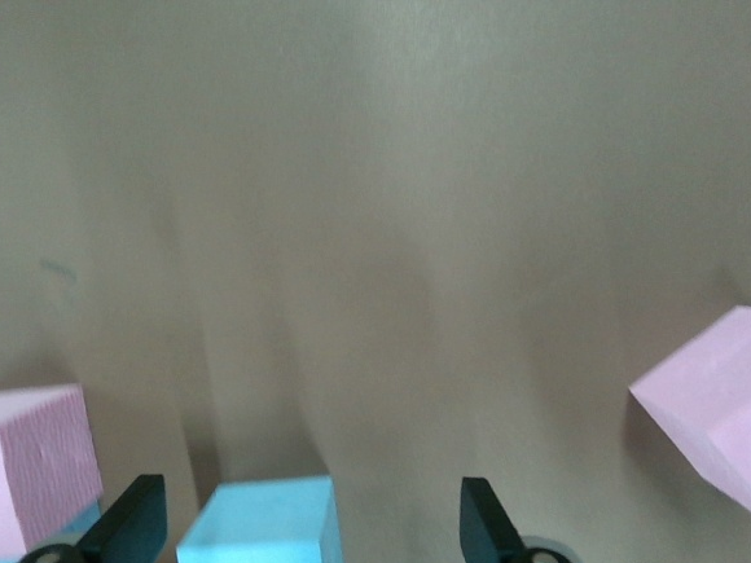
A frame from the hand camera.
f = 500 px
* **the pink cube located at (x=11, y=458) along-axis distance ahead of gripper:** 0.046 metres
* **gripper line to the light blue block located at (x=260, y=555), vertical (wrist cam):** down by 0.036 metres
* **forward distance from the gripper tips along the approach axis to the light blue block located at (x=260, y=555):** 0.031 metres
